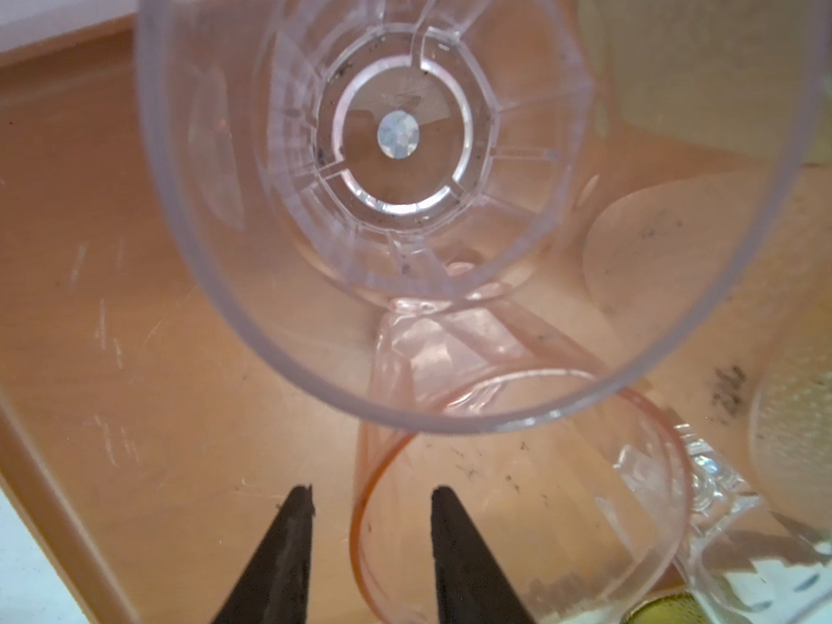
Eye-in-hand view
[request] Does the TCP fall short of the orange-brown tray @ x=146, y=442 after 1 inch along its heading? (yes/no)
[reply] Yes
[request] how far left-right is the orange-brown tray relative to the hand
(Unit: inches) Roughly is fine. Count right as positive.
[reply] -4
